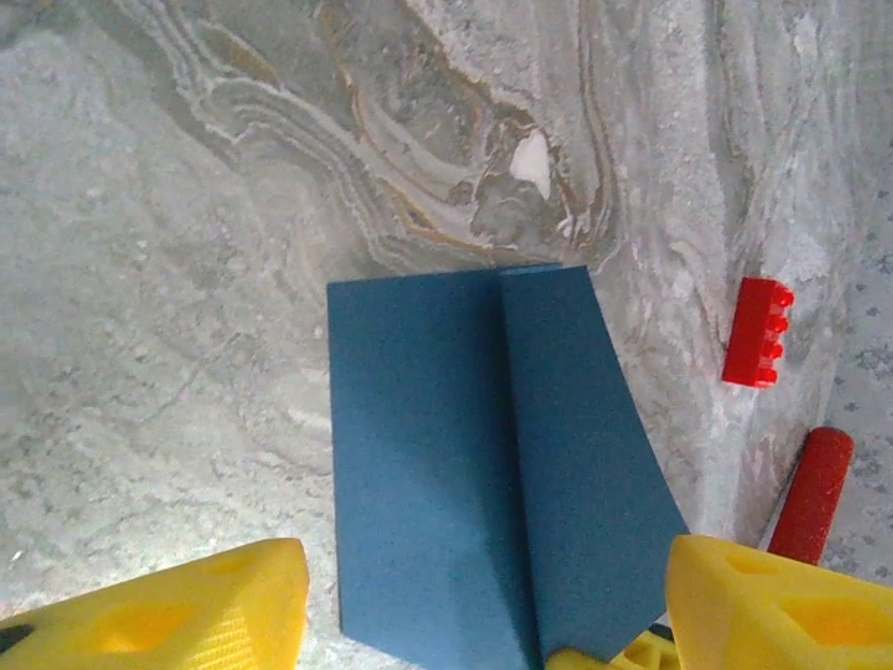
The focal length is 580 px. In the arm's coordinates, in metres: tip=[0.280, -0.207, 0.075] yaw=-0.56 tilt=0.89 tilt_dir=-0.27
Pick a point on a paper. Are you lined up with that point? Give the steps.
Paper: pixel (470, 456)
Going straight down, the gripper lands at: (282, 470)
Gap right in the picture ≈ 0.063 m
Gap up in the picture ≈ -0.016 m (measured in the arm's xy plane; from this camera angle, the point appears above the landing spot)
Picture right, in the arm's axes = (cos(yaw), sin(yaw)) = (cos(-0.56), sin(-0.56)) = (0.847, -0.531)
Picture up, in the arm's axes = (-sin(yaw), cos(yaw)) = (0.531, 0.847)
Move = gap right * picture right + gap up * picture up = 0.063 * (0.847, -0.531) + (-0.016) * (0.531, 0.847) = (0.045, -0.047) m
Target = tip + move = (0.280, -0.207) + (0.045, -0.047) = (0.325, -0.254) m
Length of the move = sqrt(0.045^2 + (-0.047)^2) = 0.065 m
Lined up (within 0.02 m)? 0.065 >= 0.02, so no
